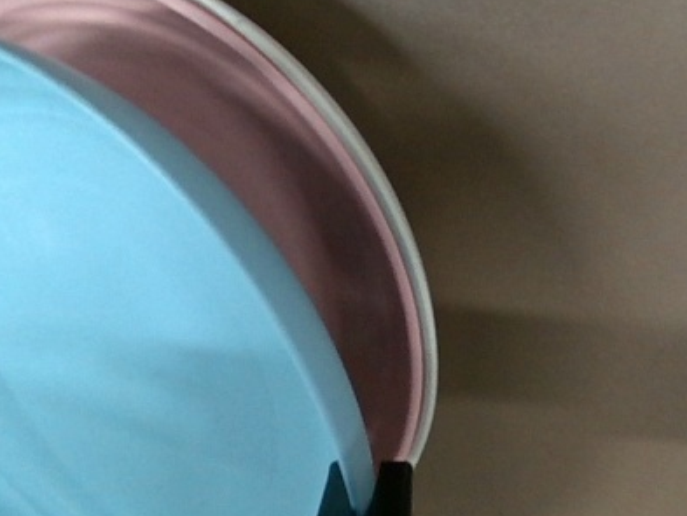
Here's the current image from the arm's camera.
**Question:** Tell me how far it is between the spot at <581, 132> and the spot at <119, 160>. Give it in centimetres. Reply in plain English.
**Answer:** Estimated: 10.7 centimeters.

**Question:** What is the distance between the camera and the spot at <109, 237> in centimetres? Reply in plain English.
**Answer:** 17.6 centimeters or so.

**Question:** Give me the direct distance from the spot at <231, 181> to the spot at <109, 237>. Give it in centimetres. Reply in plain English.
**Answer:** Roughly 3.3 centimeters.

**Question:** Determine whether the spot at <581, 132> or the spot at <231, 181> is closer to the camera. Reply in plain English.
**Answer:** That's the spot at <581, 132>.

**Question:** Could you estimate how far the spot at <21, 51> is from the camera in centimetres? Reply in plain English.
**Answer:** The camera is 13.1 centimeters from the spot at <21, 51>.

